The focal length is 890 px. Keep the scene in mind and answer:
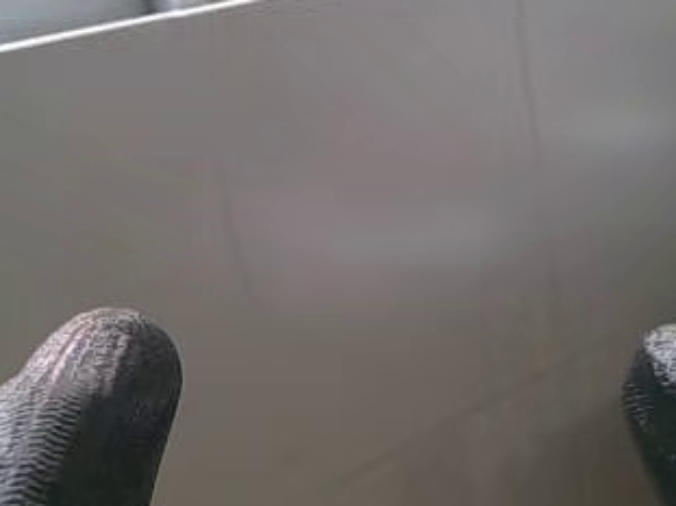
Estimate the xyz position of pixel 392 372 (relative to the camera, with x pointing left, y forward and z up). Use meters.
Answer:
(-0.028, 0.465, -0.063)

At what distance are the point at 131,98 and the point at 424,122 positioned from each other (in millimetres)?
156

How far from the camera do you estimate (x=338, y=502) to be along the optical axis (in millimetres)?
459

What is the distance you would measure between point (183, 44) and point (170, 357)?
29.1 cm

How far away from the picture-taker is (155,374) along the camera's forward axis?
94 millimetres

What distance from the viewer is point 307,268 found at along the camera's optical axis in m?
0.42

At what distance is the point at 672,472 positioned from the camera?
0.303 ft

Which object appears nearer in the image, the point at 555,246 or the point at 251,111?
the point at 251,111

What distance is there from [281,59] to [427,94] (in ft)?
0.28

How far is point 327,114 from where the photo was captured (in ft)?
1.36

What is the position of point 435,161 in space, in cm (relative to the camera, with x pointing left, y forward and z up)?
(-5.0, 45.8, 4.7)

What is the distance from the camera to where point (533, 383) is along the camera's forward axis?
20.79 inches

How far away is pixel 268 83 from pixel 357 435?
187mm

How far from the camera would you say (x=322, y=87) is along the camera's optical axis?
0.41 m

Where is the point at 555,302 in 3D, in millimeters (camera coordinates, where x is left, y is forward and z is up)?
(-130, 528, -30)

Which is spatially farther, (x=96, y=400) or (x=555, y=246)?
(x=555, y=246)

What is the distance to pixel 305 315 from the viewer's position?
0.43 meters

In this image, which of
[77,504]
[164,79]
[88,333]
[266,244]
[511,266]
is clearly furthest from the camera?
[511,266]

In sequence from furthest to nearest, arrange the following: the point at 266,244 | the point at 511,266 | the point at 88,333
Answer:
1. the point at 511,266
2. the point at 266,244
3. the point at 88,333

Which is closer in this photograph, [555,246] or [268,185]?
[268,185]

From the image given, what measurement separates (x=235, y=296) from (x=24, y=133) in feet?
0.38

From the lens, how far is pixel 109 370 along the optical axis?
3.35 inches

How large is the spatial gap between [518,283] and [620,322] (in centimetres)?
10.0
